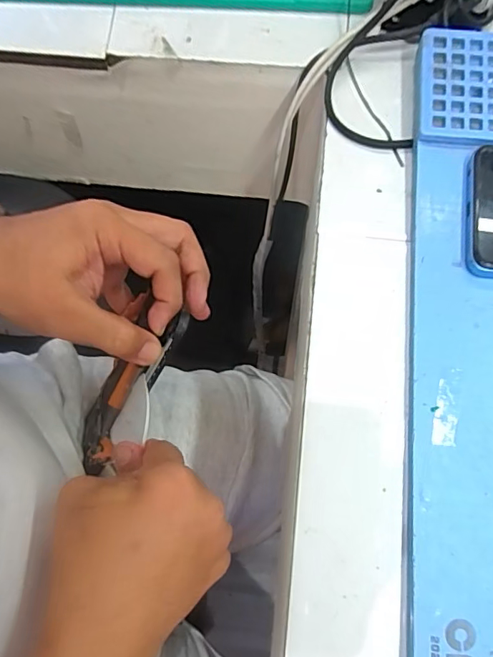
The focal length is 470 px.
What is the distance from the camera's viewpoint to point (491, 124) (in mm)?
299

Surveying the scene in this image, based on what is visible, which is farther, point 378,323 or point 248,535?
point 248,535

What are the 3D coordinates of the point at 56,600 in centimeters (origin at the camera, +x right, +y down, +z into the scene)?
(-9.1, 13.0, 20.0)

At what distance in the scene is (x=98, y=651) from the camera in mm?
188

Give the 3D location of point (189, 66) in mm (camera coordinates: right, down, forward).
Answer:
(-34, -153, 348)

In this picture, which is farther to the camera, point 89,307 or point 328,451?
point 89,307

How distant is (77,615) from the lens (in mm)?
193

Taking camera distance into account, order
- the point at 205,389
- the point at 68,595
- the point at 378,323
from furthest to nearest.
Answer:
the point at 205,389 → the point at 378,323 → the point at 68,595

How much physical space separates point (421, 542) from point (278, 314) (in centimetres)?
63.9

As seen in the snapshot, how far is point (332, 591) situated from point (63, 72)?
363 millimetres

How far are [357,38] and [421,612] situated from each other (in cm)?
32.7

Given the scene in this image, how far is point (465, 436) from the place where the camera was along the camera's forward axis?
229 mm

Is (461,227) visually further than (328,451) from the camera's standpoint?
Yes

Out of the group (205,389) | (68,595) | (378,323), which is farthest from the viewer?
(205,389)

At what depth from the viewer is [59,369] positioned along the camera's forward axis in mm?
399

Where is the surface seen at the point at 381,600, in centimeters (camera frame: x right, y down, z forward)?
(6.6, 13.4, 20.1)

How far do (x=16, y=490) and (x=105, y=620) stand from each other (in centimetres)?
11.4

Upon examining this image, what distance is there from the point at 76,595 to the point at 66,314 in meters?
0.15

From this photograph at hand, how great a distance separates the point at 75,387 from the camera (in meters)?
0.40

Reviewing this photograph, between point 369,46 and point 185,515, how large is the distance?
0.31m

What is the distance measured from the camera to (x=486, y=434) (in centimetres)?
22.9

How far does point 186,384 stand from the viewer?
438 millimetres

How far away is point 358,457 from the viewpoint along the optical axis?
233 millimetres
